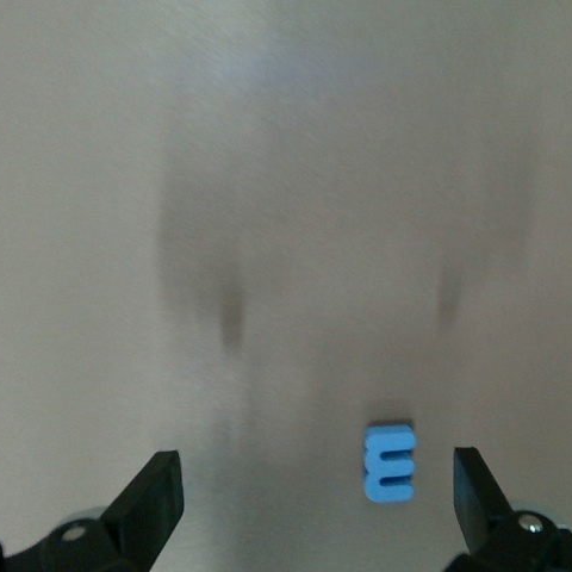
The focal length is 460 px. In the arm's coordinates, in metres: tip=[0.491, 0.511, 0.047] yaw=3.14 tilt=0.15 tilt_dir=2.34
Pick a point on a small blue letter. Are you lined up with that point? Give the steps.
Small blue letter: pixel (389, 464)
Spot straight below the gripper: (313, 393)
Error right in the picture ≈ 0.033 m
Error up in the picture ≈ -0.032 m
Picture right, in the arm's axes = (cos(yaw), sin(yaw)) = (cos(3.14), sin(3.14)) = (-1.000, 0.002)
Picture up, in the arm's axes = (-sin(yaw), cos(yaw)) = (-0.002, -1.000)
Move = error right × picture right + error up × picture up = 0.033 × (-1.000, 0.002) + (-0.032) × (-0.002, -1.000) = (-0.033, 0.032) m
Target = tip + move = (0.491, 0.511) + (-0.033, 0.032) = (0.458, 0.543) m
Distance to move = √((-0.033)² + 0.032²) = 0.046 m
Lined up (within 0.02 m)? 0.046 ≥ 0.02, so no
